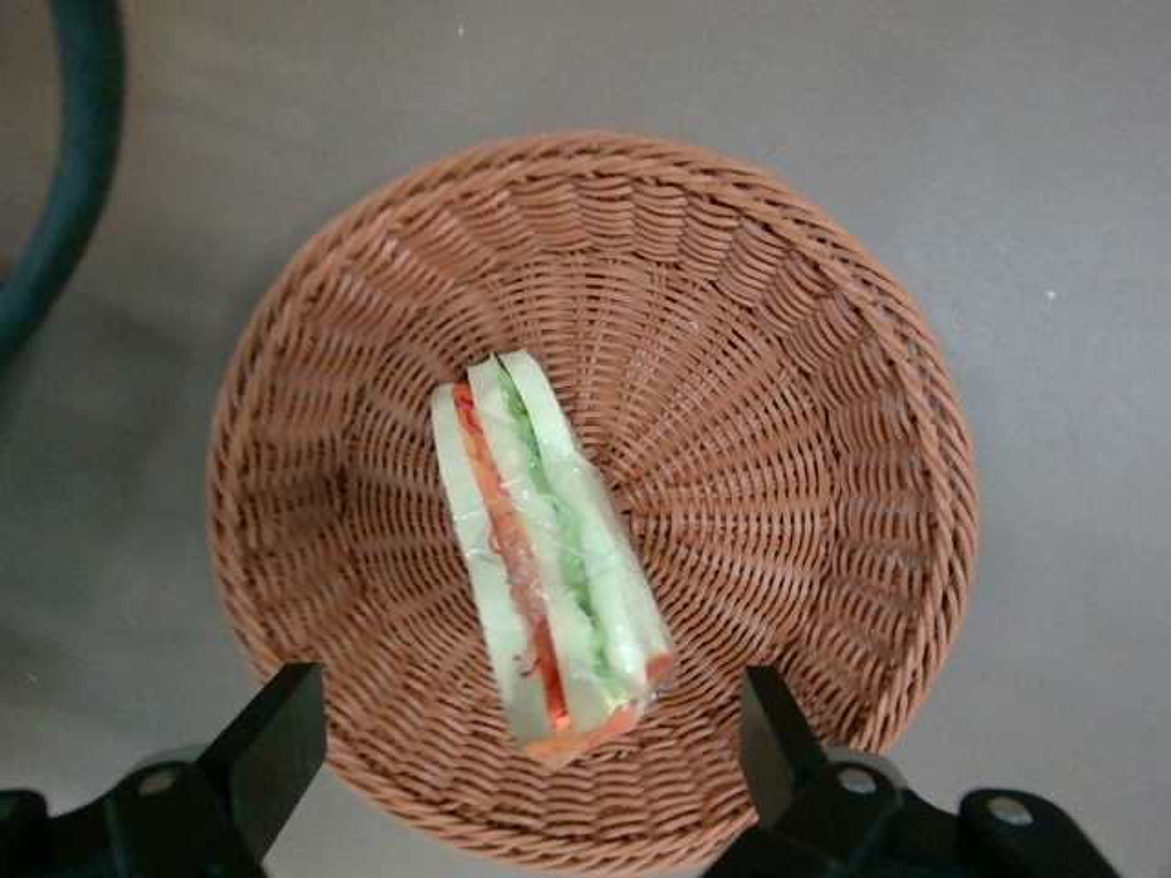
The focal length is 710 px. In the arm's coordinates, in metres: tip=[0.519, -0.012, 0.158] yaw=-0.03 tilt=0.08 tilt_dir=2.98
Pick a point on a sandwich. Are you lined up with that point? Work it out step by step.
Sandwich: at (544, 558)
Where the gripper would land: (563, 595)
Offset right in the picture ≈ -0.007 m
Offset up in the picture ≈ 0.008 m
Picture right, in the arm's axes = (cos(yaw), sin(yaw)) = (cos(-0.03), sin(-0.03)) = (1.000, -0.030)
Picture up, in the arm's axes = (-sin(yaw), cos(yaw)) = (0.030, 1.000)
Move = offset right * picture right + offset up * picture up = -0.007 * (1.000, -0.030) + 0.008 * (0.030, 1.000) = (-0.007, 0.008) m
Target = tip + move = (0.519, -0.012) + (-0.007, 0.008) = (0.512, -0.004) m
Distance to move = sqrt((-0.007)^2 + 0.008^2) = 0.011 m
Lined up (within 0.02 m)? 0.011 < 0.02, so yes
